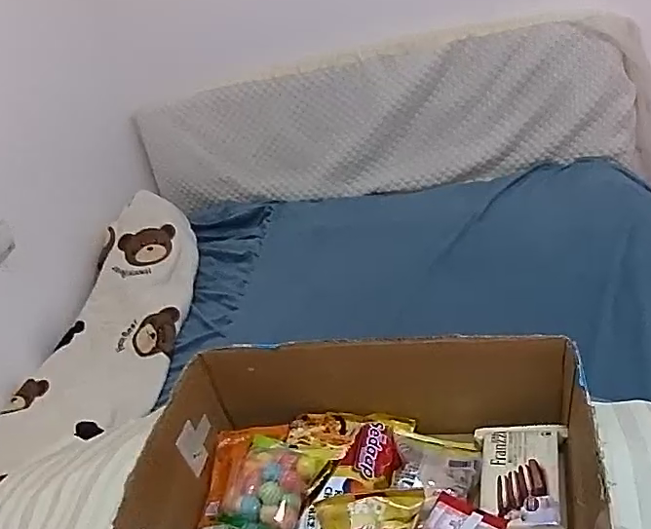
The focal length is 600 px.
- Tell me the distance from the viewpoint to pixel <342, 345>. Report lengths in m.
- 0.489m
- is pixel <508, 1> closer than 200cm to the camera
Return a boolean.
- true
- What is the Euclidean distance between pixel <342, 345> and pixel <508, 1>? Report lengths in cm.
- 143.4cm
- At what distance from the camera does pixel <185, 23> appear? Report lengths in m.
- 1.752m
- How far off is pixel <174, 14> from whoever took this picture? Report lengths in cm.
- 174.0cm
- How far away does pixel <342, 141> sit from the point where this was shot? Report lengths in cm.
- 178.3cm
